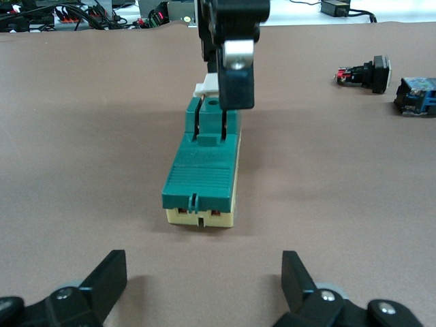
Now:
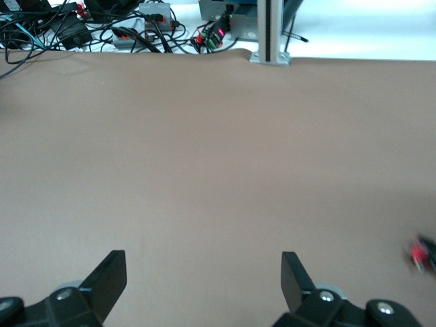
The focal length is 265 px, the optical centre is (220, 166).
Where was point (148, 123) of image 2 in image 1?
[99, 56]
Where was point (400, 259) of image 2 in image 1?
[333, 85]
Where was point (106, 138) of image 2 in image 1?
[54, 65]
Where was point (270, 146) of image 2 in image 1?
hidden
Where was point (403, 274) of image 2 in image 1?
[337, 90]
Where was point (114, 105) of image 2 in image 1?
[61, 52]
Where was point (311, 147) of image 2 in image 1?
hidden
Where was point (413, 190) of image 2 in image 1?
[331, 62]
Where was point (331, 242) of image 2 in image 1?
[279, 84]
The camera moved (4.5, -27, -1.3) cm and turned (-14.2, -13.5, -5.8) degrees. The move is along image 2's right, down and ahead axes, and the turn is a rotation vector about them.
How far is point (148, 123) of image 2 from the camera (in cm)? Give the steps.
In image 1: (99, 56)
Lens distortion: small
With the camera's turn undone = (99, 56) rotated by (14.2, 13.5, 5.8) degrees = (172, -29)
Parallax in y = -29 − 123 = -152 px
Pixels from centre = -29 − 166 = -195 px
Depth = (focal length × move down − pixels from centre × move ahead) / parallax = (265 × (-27) − (-195) × (-1.3)) / (-152) = (-7155 − 253.5) / (-152) = -7408.5 / (-152) = 48.7 cm
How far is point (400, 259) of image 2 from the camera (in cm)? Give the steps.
In image 1: (333, 85)
Lens distortion: small
With the camera's turn undone = (333, 85) rotated by (14.2, 13.5, 5.8) degrees = (453, 4)
Parallax in y = 4 − 259 = -255 px
Pixels from centre = 4 − 166 = -162 px
Depth = (focal length × move down − pixels from centre × move ahead) / parallax = (265 × (-27) − (-162) × (-1.3)) / (-255) = (-7155 − 210.6) / (-255) = -7365.6 / (-255) = 28.9 cm
